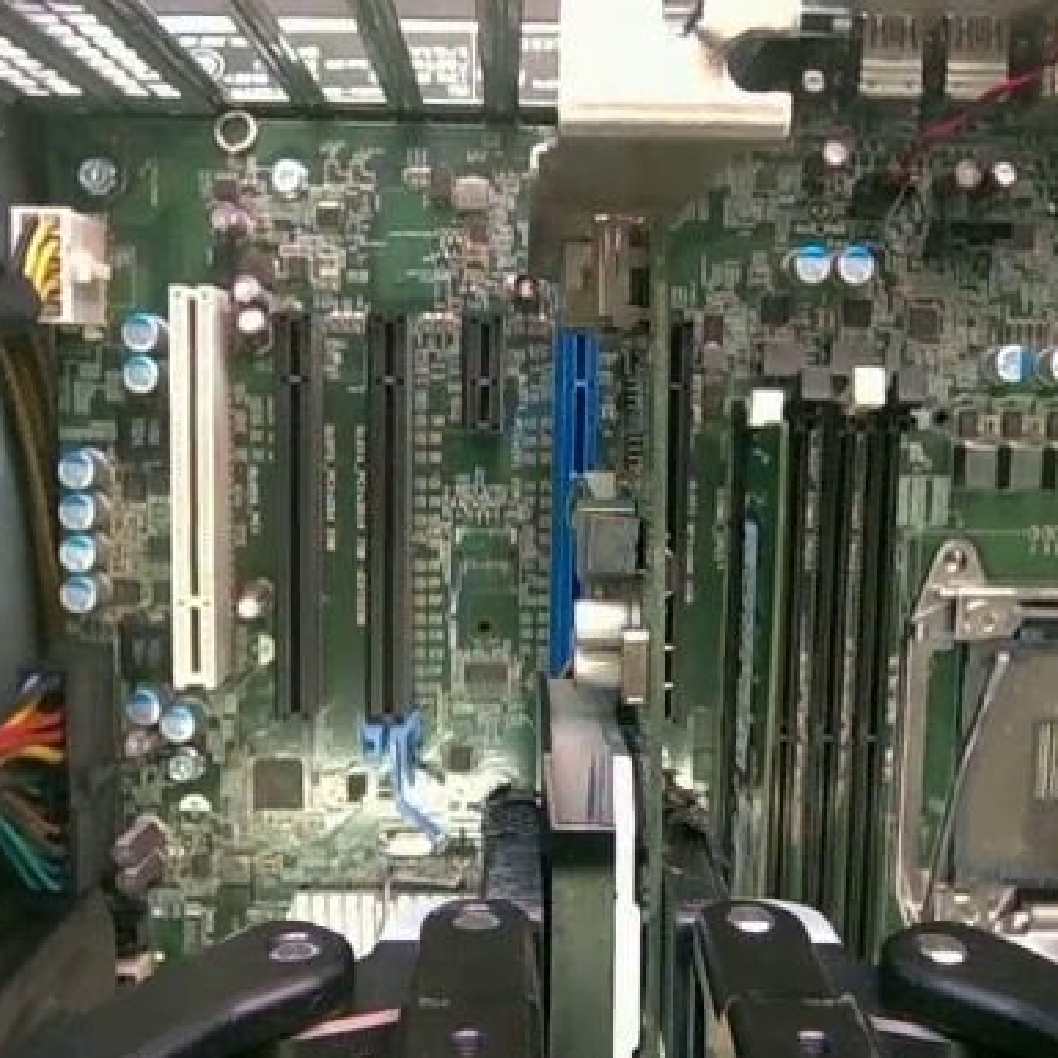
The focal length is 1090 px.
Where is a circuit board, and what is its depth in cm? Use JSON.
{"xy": [342, 768], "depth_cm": 24.8}
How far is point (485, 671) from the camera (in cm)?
24.7
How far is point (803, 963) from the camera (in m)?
0.098
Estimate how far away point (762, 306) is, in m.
0.240
